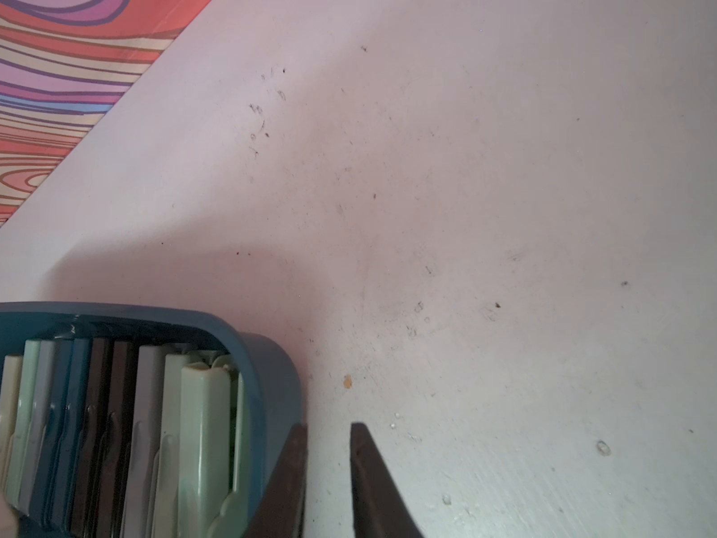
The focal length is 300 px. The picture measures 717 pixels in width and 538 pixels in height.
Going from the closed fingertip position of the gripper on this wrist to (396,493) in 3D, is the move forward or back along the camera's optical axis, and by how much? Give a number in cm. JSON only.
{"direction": "back", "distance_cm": 2.7}

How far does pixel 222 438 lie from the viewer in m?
0.19

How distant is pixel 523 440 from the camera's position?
15.9 cm

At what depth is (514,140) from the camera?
0.604ft

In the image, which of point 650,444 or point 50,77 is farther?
point 50,77

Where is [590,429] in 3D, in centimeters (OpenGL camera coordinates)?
(10.7, -7.0, -15.2)

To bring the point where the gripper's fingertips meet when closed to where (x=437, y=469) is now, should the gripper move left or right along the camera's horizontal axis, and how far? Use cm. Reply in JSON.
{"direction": "right", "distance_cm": 5.1}

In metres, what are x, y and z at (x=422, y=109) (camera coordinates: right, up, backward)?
(0.041, 0.099, -0.205)

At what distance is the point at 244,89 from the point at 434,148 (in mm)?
183

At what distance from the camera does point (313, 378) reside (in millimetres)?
198

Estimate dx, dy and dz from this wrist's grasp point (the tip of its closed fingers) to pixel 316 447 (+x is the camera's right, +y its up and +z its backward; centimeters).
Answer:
(-1.8, -5.6, -9.6)

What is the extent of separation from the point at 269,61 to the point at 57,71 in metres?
0.27

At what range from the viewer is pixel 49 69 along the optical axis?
30.1cm

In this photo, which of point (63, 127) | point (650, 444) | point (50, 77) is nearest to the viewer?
point (650, 444)

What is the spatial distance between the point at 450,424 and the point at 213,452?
14.7 centimetres

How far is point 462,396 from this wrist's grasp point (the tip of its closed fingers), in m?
0.10

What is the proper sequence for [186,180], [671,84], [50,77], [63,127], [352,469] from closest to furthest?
[352,469] < [671,84] < [186,180] < [50,77] < [63,127]

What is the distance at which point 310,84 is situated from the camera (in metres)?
0.24

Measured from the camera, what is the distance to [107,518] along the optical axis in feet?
0.62

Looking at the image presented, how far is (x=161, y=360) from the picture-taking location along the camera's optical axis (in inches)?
7.94

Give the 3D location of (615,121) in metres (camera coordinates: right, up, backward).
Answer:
(0.132, 0.071, -0.170)

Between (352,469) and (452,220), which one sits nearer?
(352,469)

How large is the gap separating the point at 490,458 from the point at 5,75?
1.795 ft

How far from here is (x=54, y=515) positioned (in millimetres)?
210

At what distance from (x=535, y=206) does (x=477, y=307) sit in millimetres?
60

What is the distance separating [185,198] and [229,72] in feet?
0.39

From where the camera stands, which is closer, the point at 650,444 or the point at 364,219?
the point at 650,444
